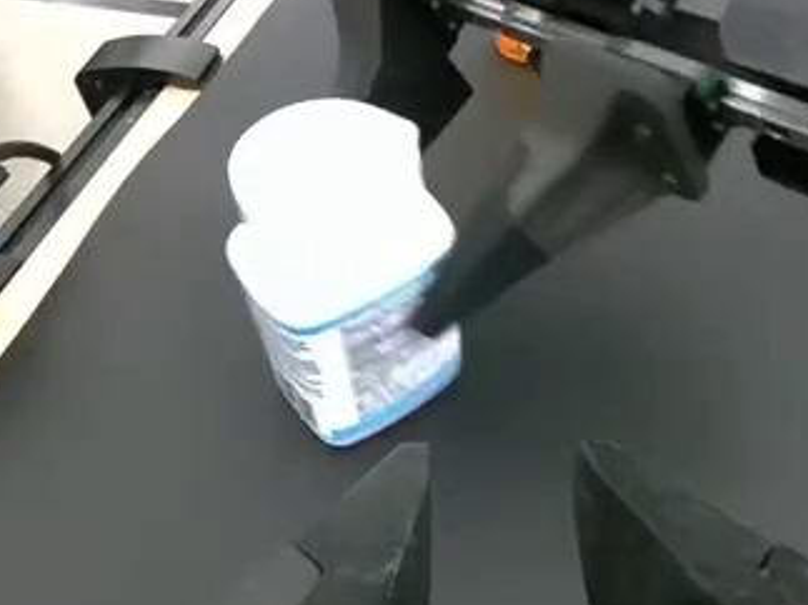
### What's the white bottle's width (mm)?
50 millimeters

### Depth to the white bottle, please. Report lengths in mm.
182 millimeters

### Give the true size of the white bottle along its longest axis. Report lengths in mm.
88 millimeters

